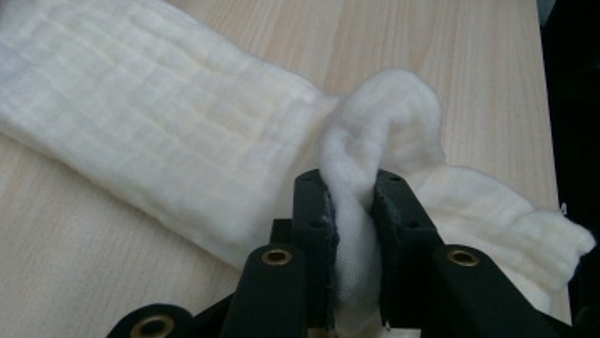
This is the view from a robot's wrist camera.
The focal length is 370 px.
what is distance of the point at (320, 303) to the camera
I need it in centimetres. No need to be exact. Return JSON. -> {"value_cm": 8}
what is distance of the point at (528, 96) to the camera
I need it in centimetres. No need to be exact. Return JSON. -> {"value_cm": 17}
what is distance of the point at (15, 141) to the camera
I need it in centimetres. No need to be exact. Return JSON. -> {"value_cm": 12}
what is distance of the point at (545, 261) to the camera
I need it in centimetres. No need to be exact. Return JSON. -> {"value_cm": 10}
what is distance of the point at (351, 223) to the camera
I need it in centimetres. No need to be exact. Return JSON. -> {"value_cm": 9}
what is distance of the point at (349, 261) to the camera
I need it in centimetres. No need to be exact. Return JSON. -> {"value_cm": 9}
